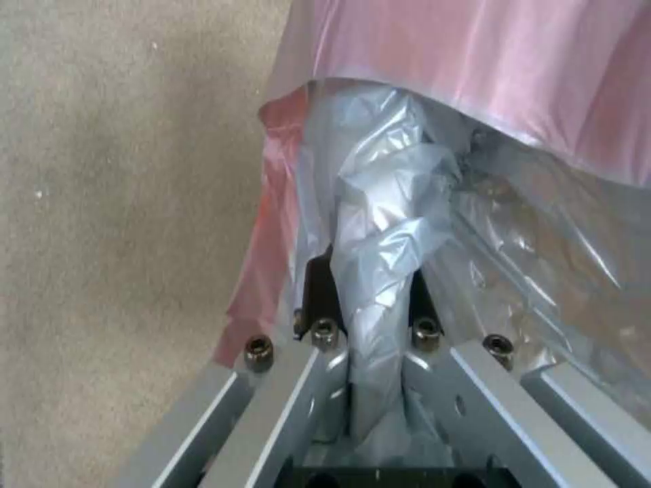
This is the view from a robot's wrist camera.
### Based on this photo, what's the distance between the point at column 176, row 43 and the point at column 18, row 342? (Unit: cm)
I get 24.3 centimetres.

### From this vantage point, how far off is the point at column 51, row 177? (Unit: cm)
I'd estimate 29.8 centimetres.

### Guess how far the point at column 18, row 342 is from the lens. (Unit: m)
It's about 0.282 metres away.

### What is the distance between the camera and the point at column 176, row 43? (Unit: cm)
About 32.2 centimetres.

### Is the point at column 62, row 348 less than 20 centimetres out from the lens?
no

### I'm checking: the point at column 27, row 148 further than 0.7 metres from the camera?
no

